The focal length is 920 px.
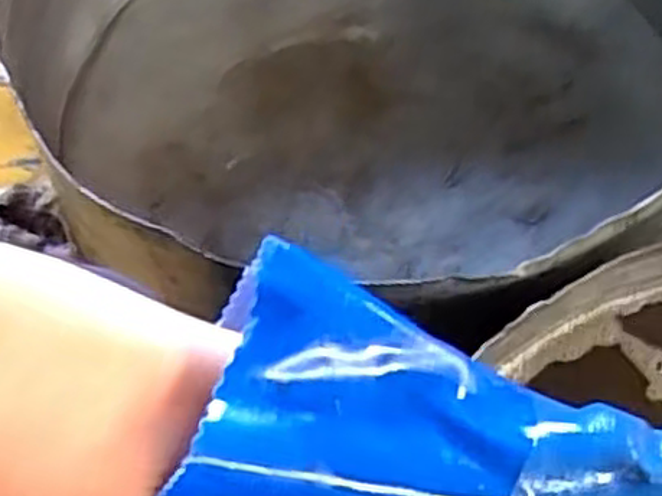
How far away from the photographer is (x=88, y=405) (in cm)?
34.2

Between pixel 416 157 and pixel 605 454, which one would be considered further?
pixel 416 157

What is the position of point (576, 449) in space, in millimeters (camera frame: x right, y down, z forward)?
(90, 72, 341)

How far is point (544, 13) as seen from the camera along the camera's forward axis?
92.6cm

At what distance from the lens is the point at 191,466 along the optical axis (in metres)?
0.33

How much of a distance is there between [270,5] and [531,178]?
350 mm

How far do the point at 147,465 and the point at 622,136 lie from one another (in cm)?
60.4

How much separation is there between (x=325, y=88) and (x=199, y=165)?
0.15 m

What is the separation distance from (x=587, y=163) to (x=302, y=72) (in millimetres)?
301

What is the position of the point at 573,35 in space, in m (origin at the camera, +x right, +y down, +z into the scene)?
(0.245, -0.215, 0.898)

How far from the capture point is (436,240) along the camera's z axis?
0.80 meters

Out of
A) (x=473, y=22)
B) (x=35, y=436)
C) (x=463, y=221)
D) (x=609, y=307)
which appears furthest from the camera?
(x=473, y=22)

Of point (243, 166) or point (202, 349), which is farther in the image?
point (243, 166)

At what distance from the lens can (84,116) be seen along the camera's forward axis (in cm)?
88.2

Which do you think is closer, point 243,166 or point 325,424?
point 325,424

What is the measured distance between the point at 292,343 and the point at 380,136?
0.55 meters

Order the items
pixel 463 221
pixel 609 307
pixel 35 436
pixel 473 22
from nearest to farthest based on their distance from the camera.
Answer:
pixel 35 436 < pixel 609 307 < pixel 463 221 < pixel 473 22

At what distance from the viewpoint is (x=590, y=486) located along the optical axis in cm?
33.9

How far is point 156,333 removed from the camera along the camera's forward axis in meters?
0.36

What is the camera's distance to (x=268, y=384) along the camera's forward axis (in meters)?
0.34

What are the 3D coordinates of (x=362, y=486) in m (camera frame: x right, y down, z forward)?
(0.012, 0.082, 0.337)

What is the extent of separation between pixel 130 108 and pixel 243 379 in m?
0.59

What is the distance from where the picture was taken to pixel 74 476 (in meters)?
0.35
